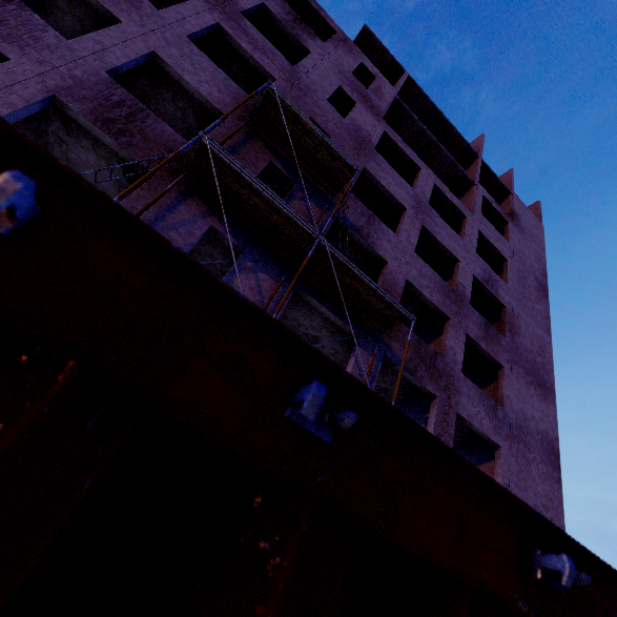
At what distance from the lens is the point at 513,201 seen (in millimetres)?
25195

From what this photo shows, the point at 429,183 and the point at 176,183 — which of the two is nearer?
the point at 176,183

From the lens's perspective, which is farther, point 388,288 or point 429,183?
point 429,183

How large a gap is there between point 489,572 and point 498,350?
18.3 m

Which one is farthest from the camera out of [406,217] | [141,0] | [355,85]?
[355,85]

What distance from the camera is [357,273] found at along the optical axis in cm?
1002

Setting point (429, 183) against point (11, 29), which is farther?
point (429, 183)

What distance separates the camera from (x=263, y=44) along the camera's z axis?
14.6 m

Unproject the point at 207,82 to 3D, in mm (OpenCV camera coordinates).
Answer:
(-3494, -7895, 11955)

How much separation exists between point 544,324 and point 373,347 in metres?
14.9

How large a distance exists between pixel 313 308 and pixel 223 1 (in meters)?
13.3

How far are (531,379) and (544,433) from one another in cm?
259

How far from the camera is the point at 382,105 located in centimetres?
1869

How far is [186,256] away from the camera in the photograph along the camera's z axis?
13.1 inches

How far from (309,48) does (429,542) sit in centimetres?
2072

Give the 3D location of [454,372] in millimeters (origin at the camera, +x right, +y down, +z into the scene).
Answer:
(6057, 2651, 13675)

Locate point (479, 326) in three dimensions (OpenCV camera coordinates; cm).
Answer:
(832, 87, 1603)

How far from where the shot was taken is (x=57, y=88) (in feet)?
29.2

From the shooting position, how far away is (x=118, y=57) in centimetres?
1030

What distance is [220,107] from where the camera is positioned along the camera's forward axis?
1185cm

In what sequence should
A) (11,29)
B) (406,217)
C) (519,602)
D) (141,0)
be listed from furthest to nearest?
(406,217), (141,0), (11,29), (519,602)

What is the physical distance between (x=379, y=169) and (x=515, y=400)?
41.5 ft

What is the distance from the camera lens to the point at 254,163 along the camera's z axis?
38.7 feet
